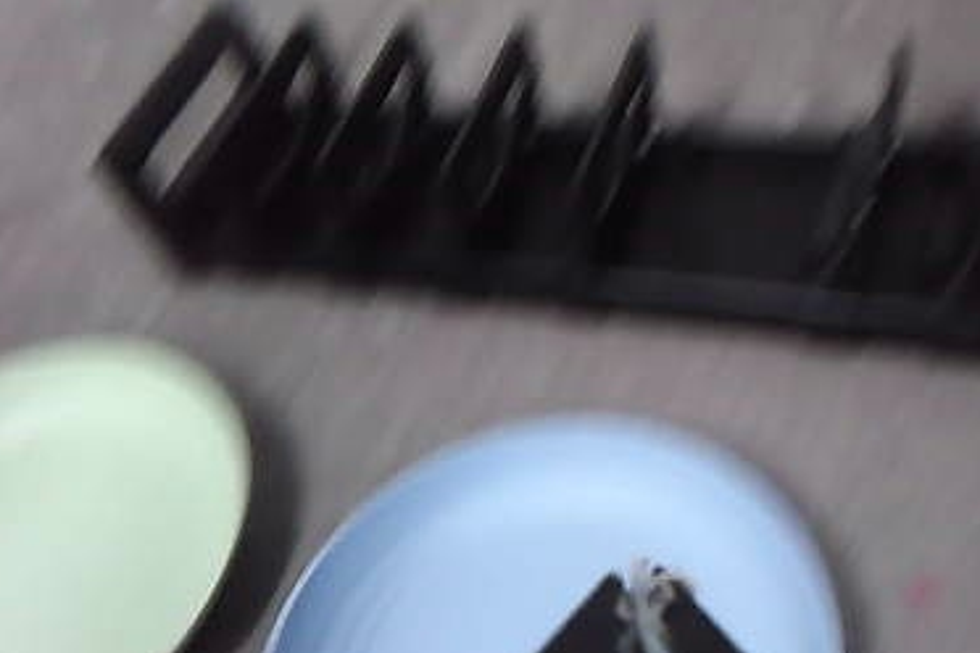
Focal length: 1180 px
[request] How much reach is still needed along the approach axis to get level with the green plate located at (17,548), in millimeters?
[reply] 320 millimeters.
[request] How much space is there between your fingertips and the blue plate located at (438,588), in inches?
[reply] 13.1 inches.
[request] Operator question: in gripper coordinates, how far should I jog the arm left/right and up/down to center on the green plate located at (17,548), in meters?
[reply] Left by 0.262 meters, down by 0.175 meters.
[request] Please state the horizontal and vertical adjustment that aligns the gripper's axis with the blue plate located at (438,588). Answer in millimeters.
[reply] Left by 80 millimeters, down by 168 millimeters.
